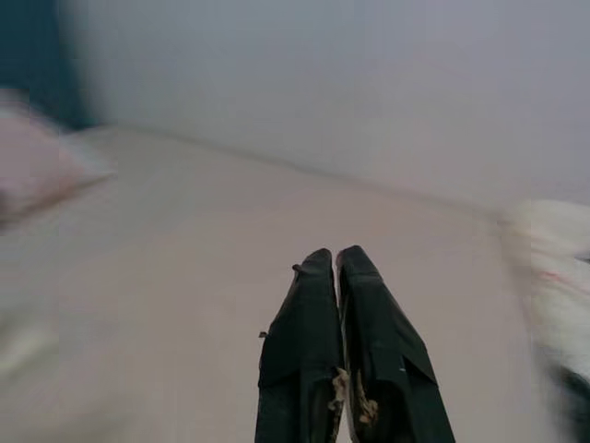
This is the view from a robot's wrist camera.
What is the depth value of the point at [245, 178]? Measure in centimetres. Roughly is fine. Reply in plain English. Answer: The camera sees the point at [245, 178] at a depth of 89cm.
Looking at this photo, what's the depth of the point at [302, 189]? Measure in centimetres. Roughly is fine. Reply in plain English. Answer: The distance between the lens and the point at [302, 189] is 86cm.
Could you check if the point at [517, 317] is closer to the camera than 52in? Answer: yep
